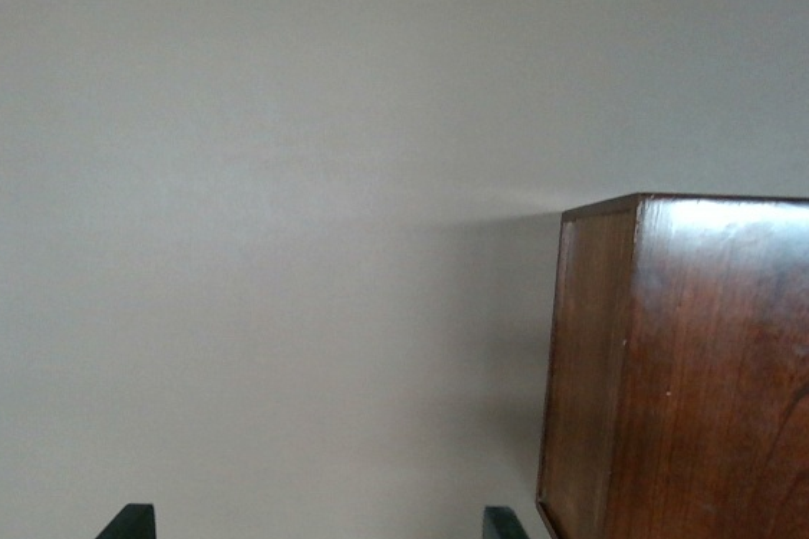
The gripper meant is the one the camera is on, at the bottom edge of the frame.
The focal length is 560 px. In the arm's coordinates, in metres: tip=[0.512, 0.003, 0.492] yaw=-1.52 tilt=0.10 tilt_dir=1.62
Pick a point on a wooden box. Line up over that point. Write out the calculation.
Wooden box: at (673, 480)
Where the gripper would land: (387, 340)
Gap right in the picture ≈ 0.232 m
Gap up in the picture ≈ -0.088 m
Picture right, in the arm's axes = (cos(yaw), sin(yaw)) = (cos(-1.52), sin(-1.52)) = (0.051, -0.999)
Picture up, in the arm's axes = (-sin(yaw), cos(yaw)) = (0.999, 0.051)
Move = gap right * picture right + gap up * picture up = 0.232 * (0.051, -0.999) + (-0.088) * (0.999, 0.051) = (-0.076, -0.236) m
Target = tip + move = (0.512, 0.003) + (-0.076, -0.236) = (0.436, -0.233) m
Length of the move = sqrt((-0.076)^2 + (-0.236)^2) = 0.248 m
Lined up already (within 0.02 m)? 0.248 >= 0.02, so no
